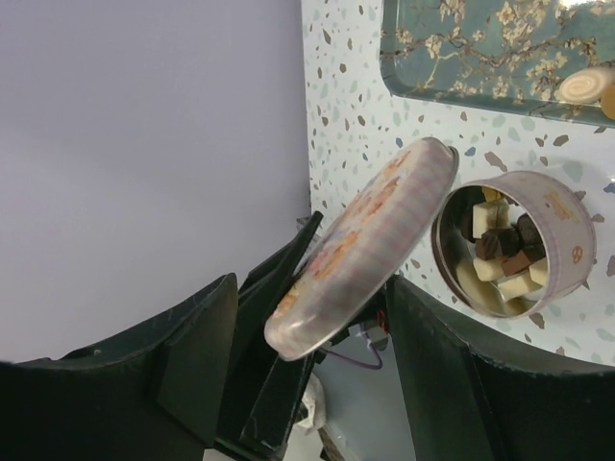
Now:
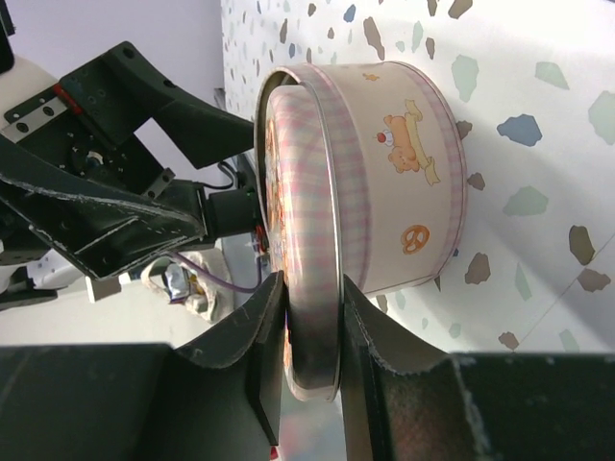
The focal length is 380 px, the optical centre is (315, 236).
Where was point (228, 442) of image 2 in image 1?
on the gripper
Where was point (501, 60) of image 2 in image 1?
[595, 160]
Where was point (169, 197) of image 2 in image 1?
hidden
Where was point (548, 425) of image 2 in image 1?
on the gripper
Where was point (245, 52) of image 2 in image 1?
[345, 186]
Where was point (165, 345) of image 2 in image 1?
on the gripper
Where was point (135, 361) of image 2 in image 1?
on the gripper
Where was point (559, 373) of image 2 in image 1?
on the gripper
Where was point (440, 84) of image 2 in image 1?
[556, 176]
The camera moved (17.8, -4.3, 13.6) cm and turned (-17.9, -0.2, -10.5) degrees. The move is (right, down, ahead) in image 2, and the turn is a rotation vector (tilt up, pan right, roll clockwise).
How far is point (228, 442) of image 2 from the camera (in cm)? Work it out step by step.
Match in image 1: it moves with the camera, so can't triangulate
Estimated depth ≈ 6.2 cm
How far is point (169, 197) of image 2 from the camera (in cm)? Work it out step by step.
Match in image 1: hidden, so can't triangulate
Estimated depth ≈ 45.4 cm
